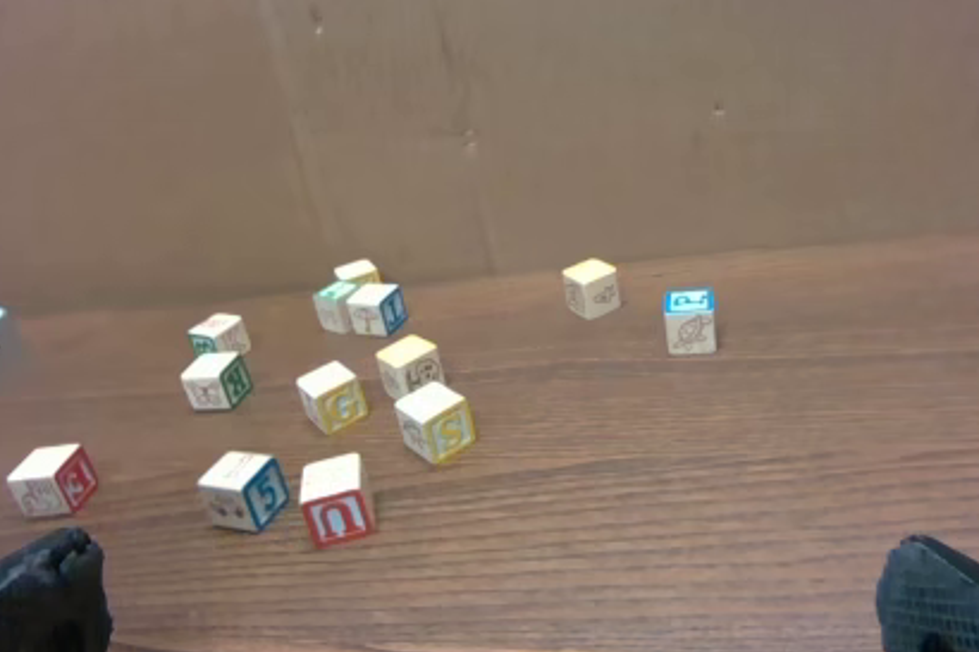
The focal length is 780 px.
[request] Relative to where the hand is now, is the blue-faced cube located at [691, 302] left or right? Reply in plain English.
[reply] To bring the tool in line with the blue-faced cube located at [691, 302], nudge it right.
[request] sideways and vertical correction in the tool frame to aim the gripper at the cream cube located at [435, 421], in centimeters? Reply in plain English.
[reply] Aligning the claw with the cream cube located at [435, 421] in the gripper frame takes 4.3 cm left and 17.0 cm down.
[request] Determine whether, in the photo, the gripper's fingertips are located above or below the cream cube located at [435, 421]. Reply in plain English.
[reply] The gripper's fingertips appear below the cream cube located at [435, 421] in the photo.
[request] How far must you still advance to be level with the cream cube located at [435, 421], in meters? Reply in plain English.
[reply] Along the tool axis, the cream cube located at [435, 421] sits beyond the tool tip by 0.283 m.
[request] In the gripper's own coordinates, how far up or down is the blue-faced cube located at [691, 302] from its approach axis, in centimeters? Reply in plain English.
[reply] The TCP, moving up or down in the gripper frame to center on the blue-faced cube located at [691, 302], needs to go 13.7 cm down.
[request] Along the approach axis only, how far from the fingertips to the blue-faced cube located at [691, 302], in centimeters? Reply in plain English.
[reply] The fingertips would draw even with the blue-faced cube located at [691, 302] after a forward move of 36.4 cm.
